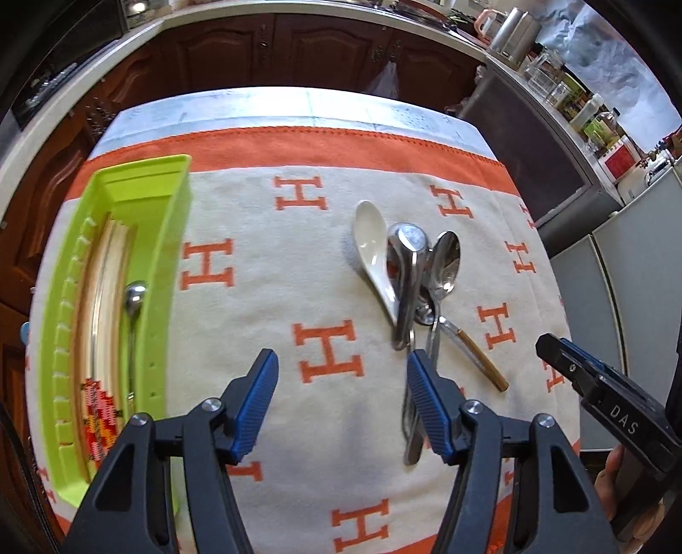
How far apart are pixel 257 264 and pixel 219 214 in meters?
0.064

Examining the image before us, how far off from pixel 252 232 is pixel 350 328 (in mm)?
118

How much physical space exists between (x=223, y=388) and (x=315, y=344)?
0.077 metres

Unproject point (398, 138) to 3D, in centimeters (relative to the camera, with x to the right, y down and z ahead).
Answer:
(8.0, -20.4, 30.6)

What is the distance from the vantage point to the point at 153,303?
14.3cm

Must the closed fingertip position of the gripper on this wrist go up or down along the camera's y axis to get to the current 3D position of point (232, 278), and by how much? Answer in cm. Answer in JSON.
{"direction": "up", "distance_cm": 4.3}

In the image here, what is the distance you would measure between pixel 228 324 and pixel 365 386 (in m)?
0.114

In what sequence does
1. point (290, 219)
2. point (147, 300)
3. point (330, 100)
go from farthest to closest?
point (330, 100) → point (290, 219) → point (147, 300)

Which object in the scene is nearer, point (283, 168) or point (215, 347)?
point (215, 347)

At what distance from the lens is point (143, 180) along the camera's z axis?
0.185m

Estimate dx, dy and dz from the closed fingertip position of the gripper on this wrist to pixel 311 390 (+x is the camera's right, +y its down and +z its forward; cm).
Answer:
(-2.0, 3.9, 5.1)

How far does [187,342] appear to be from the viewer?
173 mm

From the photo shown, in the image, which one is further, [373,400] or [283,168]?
[283,168]

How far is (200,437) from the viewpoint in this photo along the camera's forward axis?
5.8 cm

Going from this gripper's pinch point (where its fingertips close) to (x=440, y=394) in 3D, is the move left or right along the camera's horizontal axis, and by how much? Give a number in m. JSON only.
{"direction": "right", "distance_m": 0.036}

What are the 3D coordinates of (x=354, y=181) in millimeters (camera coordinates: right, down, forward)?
(16, -114, 260)

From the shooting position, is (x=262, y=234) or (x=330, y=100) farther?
(x=330, y=100)

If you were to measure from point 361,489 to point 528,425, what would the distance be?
15.0 cm

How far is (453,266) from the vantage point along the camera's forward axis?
23.1 cm

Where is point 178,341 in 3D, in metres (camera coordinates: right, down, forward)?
(-0.123, 0.040, 0.172)

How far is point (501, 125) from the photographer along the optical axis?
2.053 ft

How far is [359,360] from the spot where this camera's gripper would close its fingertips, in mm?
70

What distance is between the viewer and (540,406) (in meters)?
0.211

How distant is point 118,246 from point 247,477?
226 mm

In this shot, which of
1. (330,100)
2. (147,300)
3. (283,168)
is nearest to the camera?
(147,300)

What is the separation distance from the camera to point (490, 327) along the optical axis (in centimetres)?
23.2

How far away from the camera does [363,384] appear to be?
190mm
